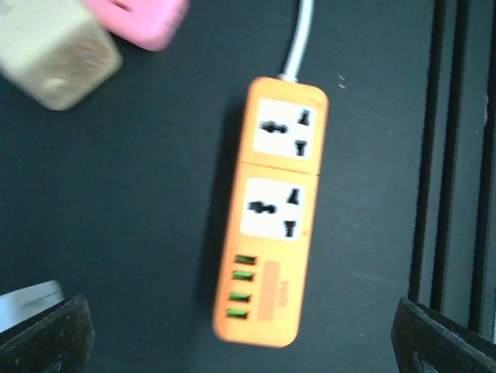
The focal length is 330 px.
1. Suppose the image is cut in two down the middle and only the left piece is saved. Is the plug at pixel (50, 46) in the saved piece?
yes
2. Want the plug closer to the image centre? Push it from which side, left or right?
left
